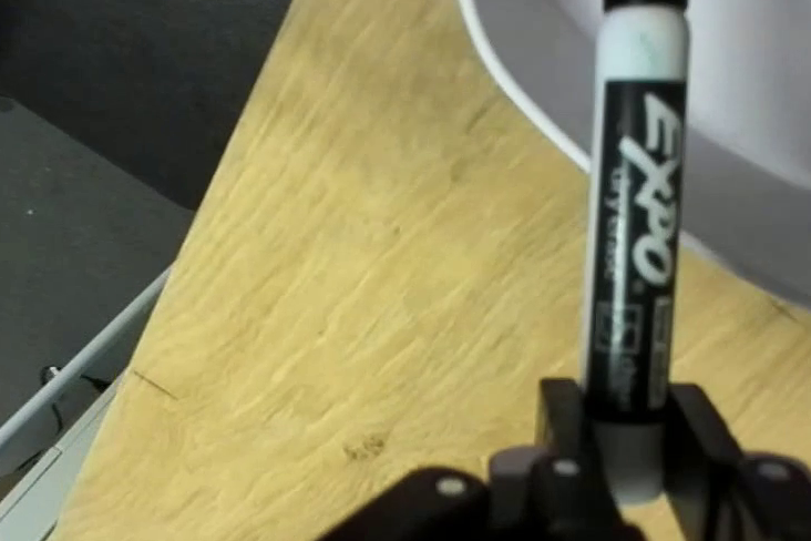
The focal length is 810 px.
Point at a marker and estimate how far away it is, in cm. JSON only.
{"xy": [643, 40], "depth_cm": 14.8}
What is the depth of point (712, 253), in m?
0.20
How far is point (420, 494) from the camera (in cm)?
12.0
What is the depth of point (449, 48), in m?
0.27
